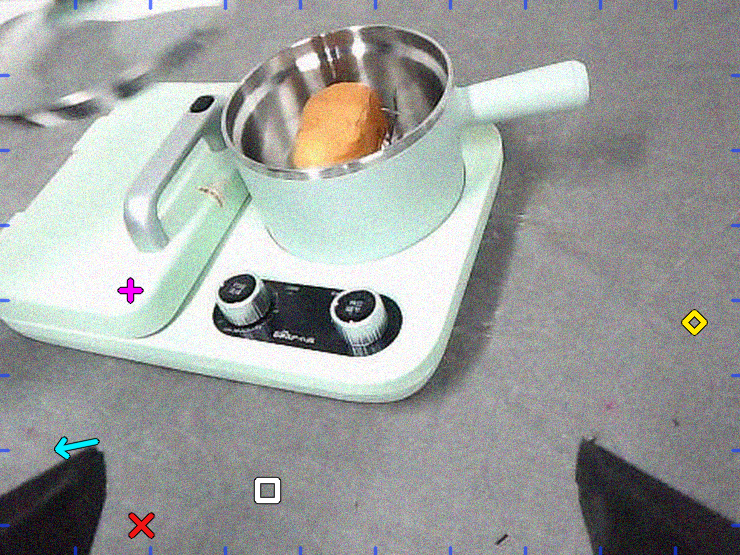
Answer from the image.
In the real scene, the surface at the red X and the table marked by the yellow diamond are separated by three hundred seventy-eight millimetres, point to point.
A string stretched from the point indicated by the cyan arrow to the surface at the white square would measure one hundred seventy-three millimetres.
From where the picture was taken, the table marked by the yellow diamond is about four hundred forty-nine millimetres away.
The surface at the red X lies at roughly four hundred thirty-five millimetres from the camera.
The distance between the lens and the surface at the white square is four hundred thirty-three millimetres.
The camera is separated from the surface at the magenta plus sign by four hundred fifty-six millimetres.
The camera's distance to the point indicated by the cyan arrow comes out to four hundred ninety-one millimetres.
